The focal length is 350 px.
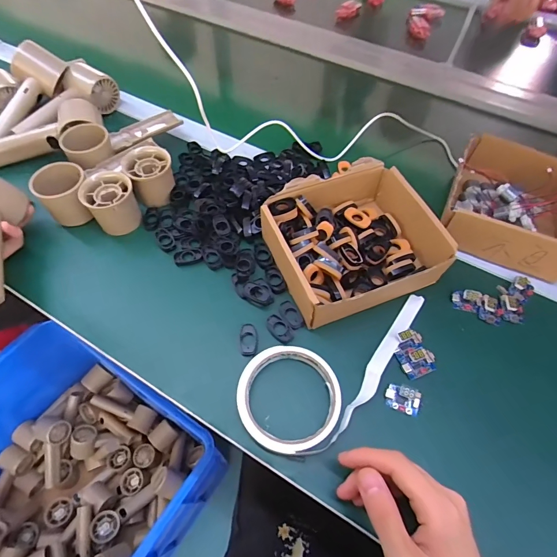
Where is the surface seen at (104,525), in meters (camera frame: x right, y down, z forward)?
(-0.369, 0.525, 0.749)

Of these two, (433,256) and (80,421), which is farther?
(80,421)

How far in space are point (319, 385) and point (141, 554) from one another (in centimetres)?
48.5

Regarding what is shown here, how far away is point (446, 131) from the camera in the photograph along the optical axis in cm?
106.2

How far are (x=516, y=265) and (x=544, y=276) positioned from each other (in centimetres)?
3.2

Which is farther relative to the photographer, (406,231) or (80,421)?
(80,421)

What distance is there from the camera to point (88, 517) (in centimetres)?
75.4

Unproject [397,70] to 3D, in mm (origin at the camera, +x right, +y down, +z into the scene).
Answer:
(388, -675, 1145)

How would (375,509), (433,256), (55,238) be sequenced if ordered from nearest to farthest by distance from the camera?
(375,509), (433,256), (55,238)

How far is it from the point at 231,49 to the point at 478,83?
797 mm

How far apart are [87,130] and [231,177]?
18.5 centimetres

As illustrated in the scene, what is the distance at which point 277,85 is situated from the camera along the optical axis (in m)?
1.292

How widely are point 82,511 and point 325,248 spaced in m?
0.806

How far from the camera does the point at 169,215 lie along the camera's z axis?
0.438m

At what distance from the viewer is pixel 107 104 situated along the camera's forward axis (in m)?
0.530

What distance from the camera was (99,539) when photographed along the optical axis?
0.734 meters

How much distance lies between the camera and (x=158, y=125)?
1.631 feet

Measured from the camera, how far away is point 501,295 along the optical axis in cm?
38.4

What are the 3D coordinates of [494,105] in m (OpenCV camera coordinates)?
(0.564, -0.452, 0.921)

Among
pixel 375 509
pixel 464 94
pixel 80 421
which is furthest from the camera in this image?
pixel 464 94

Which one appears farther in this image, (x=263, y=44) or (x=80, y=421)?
(x=263, y=44)

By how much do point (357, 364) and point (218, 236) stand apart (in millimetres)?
212

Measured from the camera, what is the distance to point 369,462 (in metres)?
0.259
